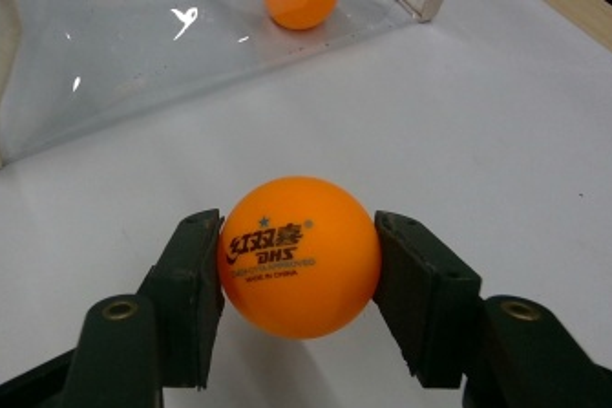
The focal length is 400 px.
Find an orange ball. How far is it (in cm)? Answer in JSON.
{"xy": [298, 251], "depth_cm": 6.8}
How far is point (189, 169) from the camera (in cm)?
16.5
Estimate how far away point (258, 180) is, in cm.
16.6
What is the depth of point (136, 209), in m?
0.153
